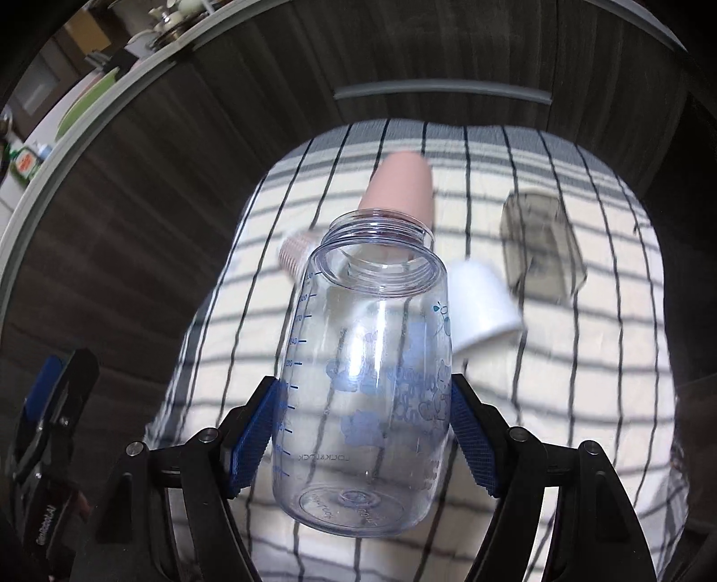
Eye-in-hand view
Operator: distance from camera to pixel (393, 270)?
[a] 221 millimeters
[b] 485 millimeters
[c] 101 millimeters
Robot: [c] 101 millimeters
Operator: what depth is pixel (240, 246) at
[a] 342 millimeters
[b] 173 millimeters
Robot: [a] 342 millimeters
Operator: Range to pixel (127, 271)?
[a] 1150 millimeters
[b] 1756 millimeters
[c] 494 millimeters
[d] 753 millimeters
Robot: [c] 494 millimeters
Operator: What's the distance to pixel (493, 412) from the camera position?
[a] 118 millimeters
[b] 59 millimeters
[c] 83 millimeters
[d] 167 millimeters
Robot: [c] 83 millimeters
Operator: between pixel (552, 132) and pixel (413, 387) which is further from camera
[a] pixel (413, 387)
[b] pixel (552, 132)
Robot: [b] pixel (552, 132)
